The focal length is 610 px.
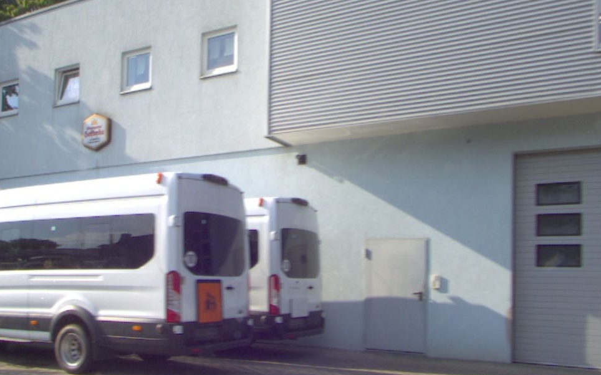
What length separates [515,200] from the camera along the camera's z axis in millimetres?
11106

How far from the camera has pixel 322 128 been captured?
455 inches

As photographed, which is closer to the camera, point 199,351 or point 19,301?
point 199,351

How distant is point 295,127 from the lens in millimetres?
11851

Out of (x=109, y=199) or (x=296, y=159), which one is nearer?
(x=109, y=199)

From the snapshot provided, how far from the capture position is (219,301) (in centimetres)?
820

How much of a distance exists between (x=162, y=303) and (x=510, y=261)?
20.5 ft

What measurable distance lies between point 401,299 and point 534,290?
2.20 meters

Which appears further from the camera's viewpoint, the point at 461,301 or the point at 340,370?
the point at 461,301

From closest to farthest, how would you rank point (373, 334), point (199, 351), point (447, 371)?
point (199, 351) → point (447, 371) → point (373, 334)

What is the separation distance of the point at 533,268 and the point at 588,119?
2.46 m

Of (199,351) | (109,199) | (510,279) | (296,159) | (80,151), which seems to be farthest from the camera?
(80,151)

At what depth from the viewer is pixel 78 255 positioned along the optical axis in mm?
8279

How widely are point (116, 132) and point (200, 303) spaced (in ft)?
28.6

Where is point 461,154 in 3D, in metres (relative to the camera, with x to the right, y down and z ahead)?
(2.81, -0.54, 11.52)

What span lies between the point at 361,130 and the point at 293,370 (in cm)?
460

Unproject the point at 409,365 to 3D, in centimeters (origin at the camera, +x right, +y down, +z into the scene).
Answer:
(181, 288, 1035)

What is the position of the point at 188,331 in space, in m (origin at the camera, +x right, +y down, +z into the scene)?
(-1.44, 1.78, 7.64)

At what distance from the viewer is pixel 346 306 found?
12.0 m

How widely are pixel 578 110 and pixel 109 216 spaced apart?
7439 millimetres

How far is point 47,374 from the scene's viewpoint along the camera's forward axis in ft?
26.1

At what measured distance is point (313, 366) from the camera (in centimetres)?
979

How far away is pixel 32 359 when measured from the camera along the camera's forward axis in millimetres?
9325
